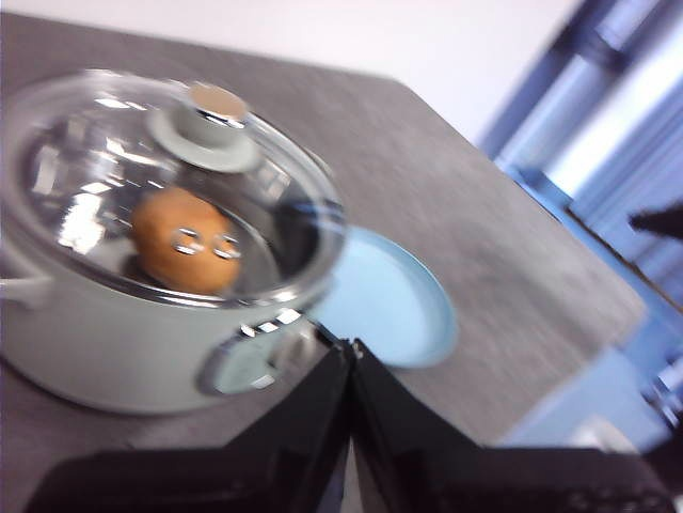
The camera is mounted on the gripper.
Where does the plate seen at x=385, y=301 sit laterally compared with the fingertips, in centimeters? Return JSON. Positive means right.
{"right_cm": 4.1}

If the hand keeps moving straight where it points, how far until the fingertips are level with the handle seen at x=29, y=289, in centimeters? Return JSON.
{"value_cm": 11.0}

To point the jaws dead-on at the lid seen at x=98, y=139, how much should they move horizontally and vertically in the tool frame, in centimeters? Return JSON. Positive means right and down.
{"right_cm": -19.0, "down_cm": -2.6}

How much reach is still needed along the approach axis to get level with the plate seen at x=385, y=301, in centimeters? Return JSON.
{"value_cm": 38.3}

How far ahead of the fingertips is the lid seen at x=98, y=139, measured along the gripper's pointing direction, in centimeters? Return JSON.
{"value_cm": 26.1}

